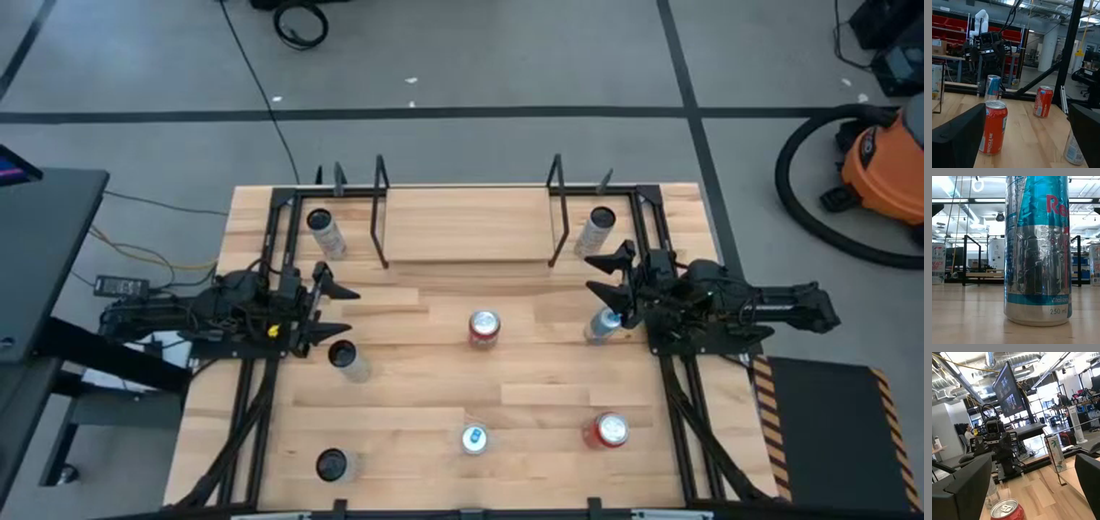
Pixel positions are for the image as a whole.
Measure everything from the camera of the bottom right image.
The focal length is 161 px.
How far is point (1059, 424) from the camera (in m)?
5.06
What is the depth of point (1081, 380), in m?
5.17
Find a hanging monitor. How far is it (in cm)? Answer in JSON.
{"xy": [1009, 392], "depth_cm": 122.1}
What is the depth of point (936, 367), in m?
3.50
